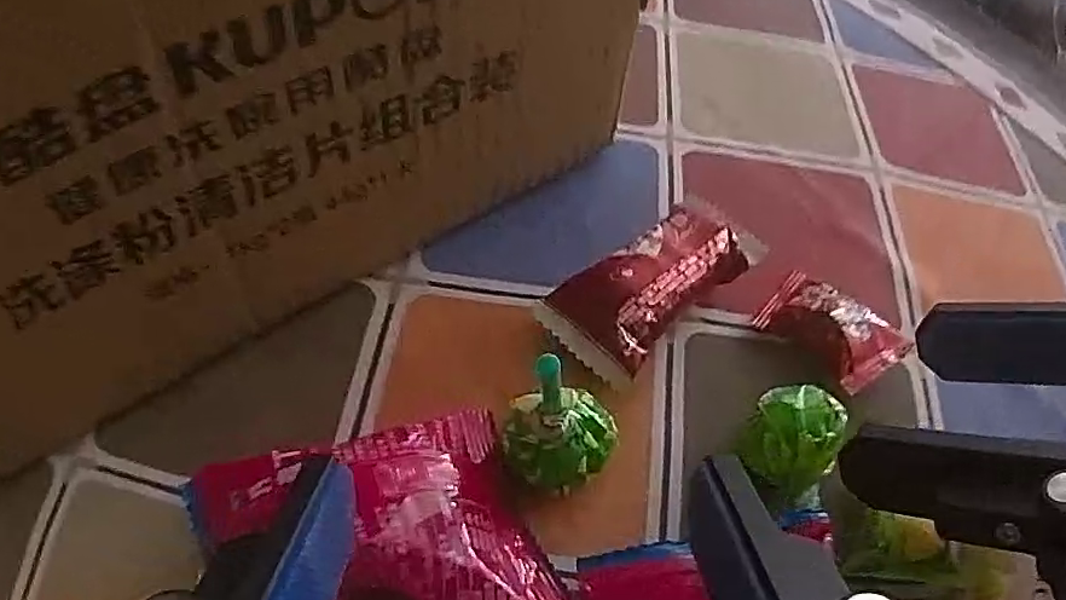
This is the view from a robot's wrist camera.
- Give me the depth of the cardboard box at (142,27). (Unit: cm) Round it.
= 11
- Does the green-wrapped lollipop at (558,437) have a width larger than 1 centimeter?
= yes
- Q: distance between the cardboard box at (142,27) and the green-wrapped lollipop at (558,437)? (Unit: cm) Round it.
= 11
